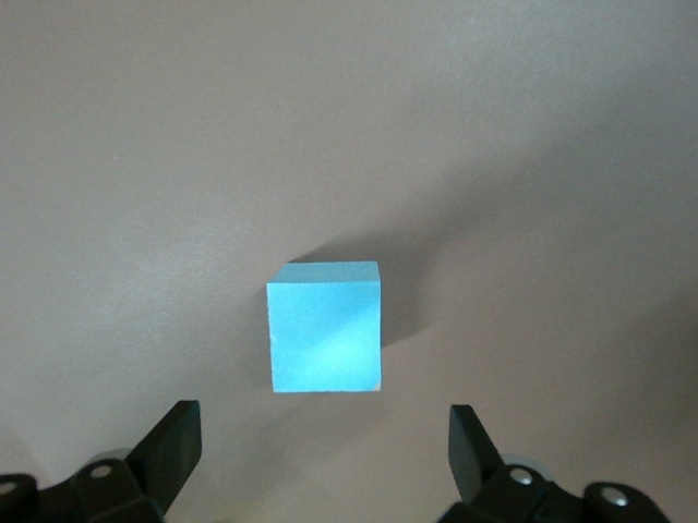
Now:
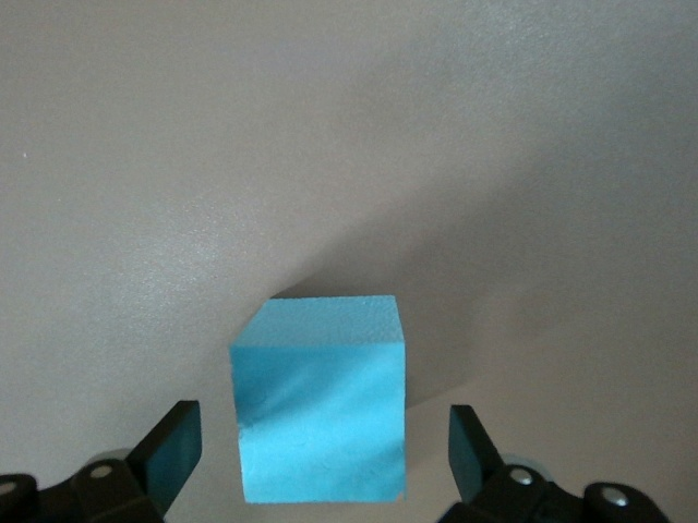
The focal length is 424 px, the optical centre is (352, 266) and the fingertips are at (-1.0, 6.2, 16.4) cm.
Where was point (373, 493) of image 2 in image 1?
[359, 385]
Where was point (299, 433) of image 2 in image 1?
[310, 342]
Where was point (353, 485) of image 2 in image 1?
[346, 380]
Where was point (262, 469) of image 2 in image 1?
[285, 368]
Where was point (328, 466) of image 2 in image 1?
[329, 367]
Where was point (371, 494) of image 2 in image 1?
[358, 386]
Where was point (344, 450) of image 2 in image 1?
[339, 355]
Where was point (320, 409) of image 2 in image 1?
[325, 326]
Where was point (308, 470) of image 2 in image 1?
[316, 369]
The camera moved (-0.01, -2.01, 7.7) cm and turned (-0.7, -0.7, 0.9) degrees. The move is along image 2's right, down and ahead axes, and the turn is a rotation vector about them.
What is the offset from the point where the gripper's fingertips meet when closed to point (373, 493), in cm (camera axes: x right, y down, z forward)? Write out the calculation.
Same point in image 1: (359, 385)
Lens distortion: small
Without the rotation = (359, 385) rotated by (0.7, 0.7, -0.9) degrees = (366, 379)
Parallax in y = 379 − 493 = -114 px
Pixels from centre = 379 − 266 = 113 px
Depth = (focal length × move down − pixels from centre × move ahead) / parallax = (424 × (-2.01) − 113 × 7.7) / (-114) = (-852.24 − 870.1) / (-114) = -1722.34 / (-114) = 15.1 cm
Right of the camera = (x − centre x) × depth / focal length = (373 − 352) × 15.1 / 424 = 0.7 cm
Down from the camera = (y − centre y) × depth / focal length = (493 − 266) × 15.1 / 424 = 8.1 cm
From the fingertips = (right, down, depth) − fingertips = (0.7, 8.1, 15.1) − (-1.0, 6.2, 16.4) = (1.7, 1.9, -1.3) cm
Would closing now pinch that exact spot? no
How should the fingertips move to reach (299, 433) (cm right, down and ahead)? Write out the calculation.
Same point in image 1: (310, 342)
Lens distortion: small
Without the rotation = (310, 342) rotated by (0.7, 0.7, -0.9) degrees = (316, 337)
Parallax in y = 337 − 433 = -96 px
Pixels from centre = 337 − 266 = 71 px
Depth = (focal length × move down − pixels from centre × move ahead) / parallax = (424 × (-2.01) − 71 × 7.7) / (-96) = (-852.24 − 546.7) / (-96) = -1398.94 / (-96) = 14.6 cm
Right of the camera = (x − centre x) × depth / focal length = (299 − 352) × 14.6 / 424 = -1.8 cm
Down from the camera = (y − centre y) × depth / focal length = (433 − 266) × 14.6 / 424 = 5.8 cm
From the fingertips = (right, down, depth) − fingertips = (-1.8, 5.8, 14.6) − (-1.0, 6.2, 16.4) = (-0.8, -0.4, -1.8) cm
Would closing now pinch that exact spot? yes
